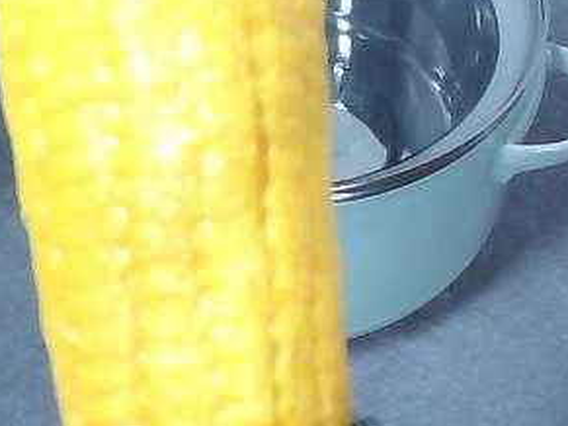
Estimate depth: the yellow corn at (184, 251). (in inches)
3.8 inches
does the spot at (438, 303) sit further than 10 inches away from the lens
Yes
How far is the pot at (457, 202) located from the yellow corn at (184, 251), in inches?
11.9 inches
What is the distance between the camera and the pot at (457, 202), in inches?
15.2 inches
